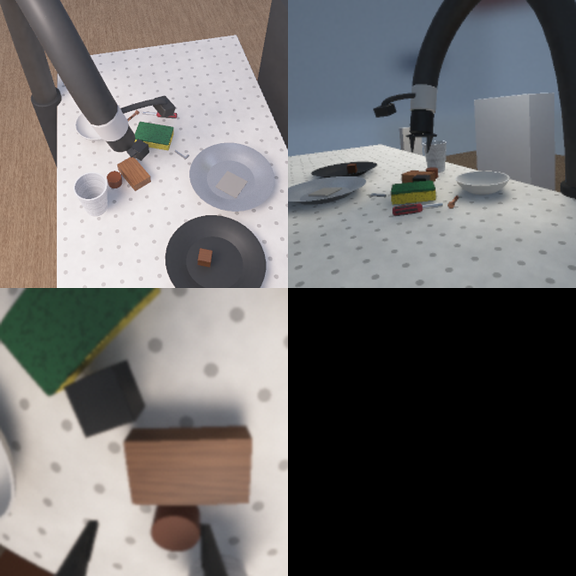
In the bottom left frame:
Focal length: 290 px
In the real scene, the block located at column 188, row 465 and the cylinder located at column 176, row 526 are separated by fifty millimetres, point to point.
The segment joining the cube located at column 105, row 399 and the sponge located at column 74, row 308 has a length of fifty-eight millimetres.
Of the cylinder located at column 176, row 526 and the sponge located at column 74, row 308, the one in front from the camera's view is the sponge.
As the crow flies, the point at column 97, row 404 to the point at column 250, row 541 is one hundred seventy-one millimetres.
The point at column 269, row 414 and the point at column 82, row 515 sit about one hundred seventy-five millimetres from each other.
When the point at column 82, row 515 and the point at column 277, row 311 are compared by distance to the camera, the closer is the point at column 277, row 311.
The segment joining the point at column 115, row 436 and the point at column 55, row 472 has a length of sixty-five millimetres.
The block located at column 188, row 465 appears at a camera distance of one hundred eighty millimetres.
